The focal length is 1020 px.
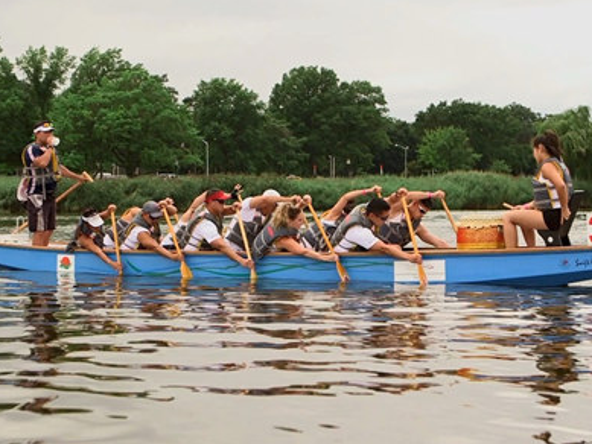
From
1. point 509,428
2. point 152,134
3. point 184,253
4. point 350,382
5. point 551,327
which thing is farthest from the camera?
point 152,134

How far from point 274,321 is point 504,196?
48.4m

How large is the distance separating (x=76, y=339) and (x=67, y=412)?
3.21 metres

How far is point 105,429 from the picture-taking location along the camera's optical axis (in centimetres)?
567

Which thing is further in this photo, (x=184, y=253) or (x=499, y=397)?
(x=184, y=253)

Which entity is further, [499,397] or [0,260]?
[0,260]

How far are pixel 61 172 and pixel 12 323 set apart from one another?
6860 mm

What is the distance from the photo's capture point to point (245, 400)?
6437mm

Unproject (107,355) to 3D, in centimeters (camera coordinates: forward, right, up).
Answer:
(827, -153, -108)

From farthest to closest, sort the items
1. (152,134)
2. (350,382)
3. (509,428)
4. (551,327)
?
(152,134), (551,327), (350,382), (509,428)

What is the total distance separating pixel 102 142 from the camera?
240 feet

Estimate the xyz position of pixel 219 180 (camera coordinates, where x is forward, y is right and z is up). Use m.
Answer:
(47.76, -3.57, 1.96)

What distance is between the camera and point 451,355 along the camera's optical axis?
27.0 feet

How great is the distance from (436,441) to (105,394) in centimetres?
231

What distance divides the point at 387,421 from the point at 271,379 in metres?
1.49

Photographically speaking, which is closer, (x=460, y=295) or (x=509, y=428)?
(x=509, y=428)

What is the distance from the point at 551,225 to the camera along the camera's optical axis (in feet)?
44.1

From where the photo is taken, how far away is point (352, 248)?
1465 centimetres

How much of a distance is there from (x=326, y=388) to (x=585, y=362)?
2250 millimetres

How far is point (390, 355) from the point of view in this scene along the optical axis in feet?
27.0

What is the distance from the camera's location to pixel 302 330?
9781 mm

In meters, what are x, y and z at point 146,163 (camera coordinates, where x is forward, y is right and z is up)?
(75.14, -11.01, 4.32)

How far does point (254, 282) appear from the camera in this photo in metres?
15.0
